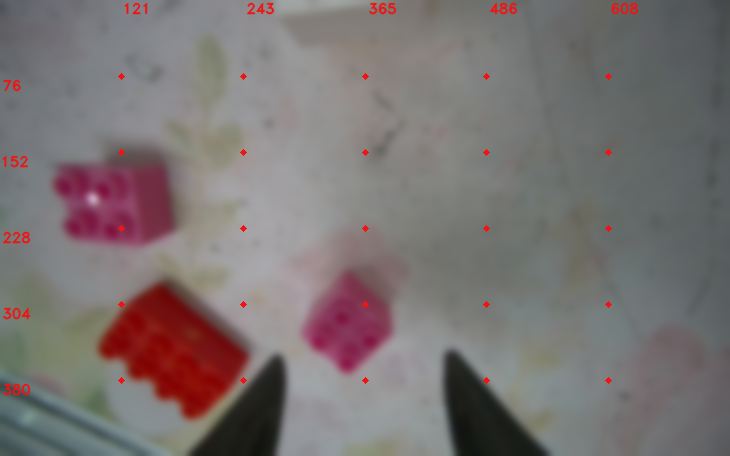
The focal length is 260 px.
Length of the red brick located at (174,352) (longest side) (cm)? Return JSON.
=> {"value_cm": 6.3}
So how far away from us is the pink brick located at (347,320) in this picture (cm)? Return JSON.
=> {"value_cm": 11.5}
